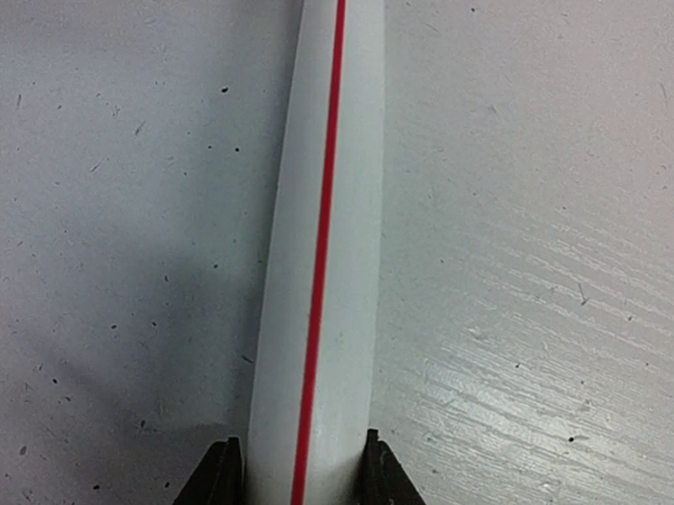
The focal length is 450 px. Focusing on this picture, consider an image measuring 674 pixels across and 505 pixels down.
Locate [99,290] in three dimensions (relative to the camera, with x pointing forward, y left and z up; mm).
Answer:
(112, 66, -11)

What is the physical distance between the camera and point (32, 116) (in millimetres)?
131

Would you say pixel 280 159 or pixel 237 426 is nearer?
pixel 237 426

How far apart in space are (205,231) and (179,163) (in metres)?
0.024

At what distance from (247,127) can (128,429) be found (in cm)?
9.1

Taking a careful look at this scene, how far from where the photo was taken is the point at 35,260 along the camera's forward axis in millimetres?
114

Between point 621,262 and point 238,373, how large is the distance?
0.110m

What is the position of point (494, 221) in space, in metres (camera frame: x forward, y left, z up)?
(0.116, -0.043, 0.008)

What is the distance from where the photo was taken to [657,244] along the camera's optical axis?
0.113 meters

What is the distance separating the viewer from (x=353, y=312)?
0.104 m

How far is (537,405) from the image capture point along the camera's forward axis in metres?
0.102

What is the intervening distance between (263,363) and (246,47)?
0.101 metres

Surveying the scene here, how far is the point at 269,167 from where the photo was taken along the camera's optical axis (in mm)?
121

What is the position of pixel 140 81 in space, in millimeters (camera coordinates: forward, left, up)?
(132, 66, 58)

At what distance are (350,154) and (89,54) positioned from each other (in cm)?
11.1

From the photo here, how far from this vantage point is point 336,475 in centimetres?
8.8

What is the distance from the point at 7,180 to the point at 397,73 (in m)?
0.137

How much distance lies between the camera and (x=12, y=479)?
0.313ft

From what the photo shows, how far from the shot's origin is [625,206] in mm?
116
